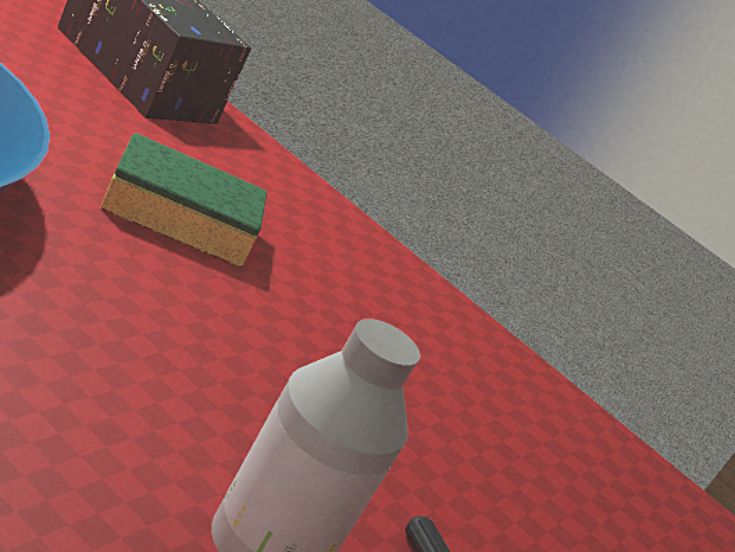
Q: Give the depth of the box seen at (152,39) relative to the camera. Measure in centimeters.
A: 83.0 cm.
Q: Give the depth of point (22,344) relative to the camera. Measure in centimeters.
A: 55.2 cm.
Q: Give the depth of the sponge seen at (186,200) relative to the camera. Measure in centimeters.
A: 69.3 cm.
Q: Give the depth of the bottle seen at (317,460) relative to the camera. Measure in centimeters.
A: 45.7 cm.
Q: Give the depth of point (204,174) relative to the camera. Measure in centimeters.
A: 73.2 cm.
